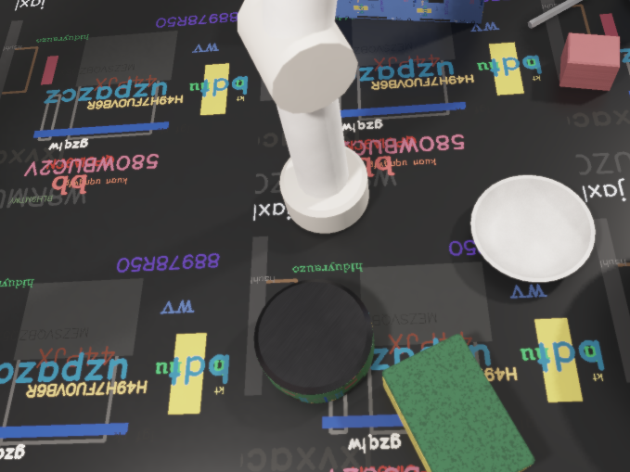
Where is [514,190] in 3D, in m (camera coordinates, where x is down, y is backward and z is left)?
(-0.037, -0.508, -0.161)

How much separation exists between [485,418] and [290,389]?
0.130m

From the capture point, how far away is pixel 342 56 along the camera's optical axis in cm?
35.7

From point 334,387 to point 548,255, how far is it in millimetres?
196

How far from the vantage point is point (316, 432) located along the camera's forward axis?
452 millimetres

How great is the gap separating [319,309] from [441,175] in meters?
0.166

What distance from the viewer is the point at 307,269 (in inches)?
20.09

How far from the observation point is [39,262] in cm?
54.3

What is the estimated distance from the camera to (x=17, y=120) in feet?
2.028

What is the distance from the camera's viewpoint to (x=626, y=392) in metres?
0.438

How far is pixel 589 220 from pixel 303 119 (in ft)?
0.778

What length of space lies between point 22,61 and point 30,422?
0.369 meters

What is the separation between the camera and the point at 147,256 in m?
0.533

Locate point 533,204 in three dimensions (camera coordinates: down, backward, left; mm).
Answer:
(-25, -507, -176)

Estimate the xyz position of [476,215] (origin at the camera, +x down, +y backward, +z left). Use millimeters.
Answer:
(-16, -495, -126)

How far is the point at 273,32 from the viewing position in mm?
350

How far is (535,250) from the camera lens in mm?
489
